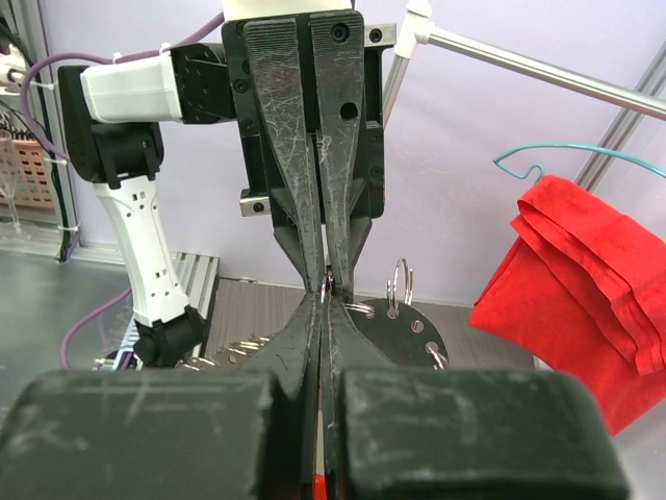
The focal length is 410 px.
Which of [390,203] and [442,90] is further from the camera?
[390,203]

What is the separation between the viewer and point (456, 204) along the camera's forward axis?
0.862m

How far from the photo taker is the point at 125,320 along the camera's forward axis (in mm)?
720

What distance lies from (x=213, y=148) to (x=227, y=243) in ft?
0.716

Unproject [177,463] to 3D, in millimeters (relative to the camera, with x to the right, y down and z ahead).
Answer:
(-11, 15, 30)

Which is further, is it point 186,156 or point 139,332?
point 186,156

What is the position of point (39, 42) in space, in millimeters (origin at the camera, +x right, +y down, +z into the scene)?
(-440, -324, 617)

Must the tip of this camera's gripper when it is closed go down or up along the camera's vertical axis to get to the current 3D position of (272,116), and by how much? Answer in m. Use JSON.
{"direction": "up", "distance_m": 0.075}

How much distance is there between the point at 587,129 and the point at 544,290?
0.354 meters

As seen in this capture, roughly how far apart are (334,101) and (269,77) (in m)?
0.029

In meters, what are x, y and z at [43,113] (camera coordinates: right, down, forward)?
(-0.473, -0.235, 0.672)

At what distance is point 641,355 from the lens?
0.561 metres

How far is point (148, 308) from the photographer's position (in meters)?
0.531

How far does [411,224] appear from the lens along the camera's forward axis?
0.884m

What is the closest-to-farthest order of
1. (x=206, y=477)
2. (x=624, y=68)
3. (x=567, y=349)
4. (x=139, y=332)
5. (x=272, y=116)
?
(x=206, y=477), (x=272, y=116), (x=139, y=332), (x=567, y=349), (x=624, y=68)

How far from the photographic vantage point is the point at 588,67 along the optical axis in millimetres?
708

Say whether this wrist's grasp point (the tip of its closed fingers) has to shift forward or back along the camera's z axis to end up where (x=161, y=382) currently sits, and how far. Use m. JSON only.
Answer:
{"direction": "back", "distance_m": 0.115}

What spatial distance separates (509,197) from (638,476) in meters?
0.537

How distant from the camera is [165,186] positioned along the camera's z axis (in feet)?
2.591

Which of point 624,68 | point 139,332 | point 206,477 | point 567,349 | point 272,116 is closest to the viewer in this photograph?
point 206,477

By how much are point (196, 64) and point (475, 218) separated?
72.2 cm

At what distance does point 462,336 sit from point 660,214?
419mm

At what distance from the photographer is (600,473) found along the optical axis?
29 millimetres

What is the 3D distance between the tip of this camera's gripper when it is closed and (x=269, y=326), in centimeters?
66.0

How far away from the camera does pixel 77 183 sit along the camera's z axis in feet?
2.525

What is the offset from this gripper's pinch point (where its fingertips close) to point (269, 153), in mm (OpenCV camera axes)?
(-26, -66, 46)

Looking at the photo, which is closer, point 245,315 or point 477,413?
point 477,413
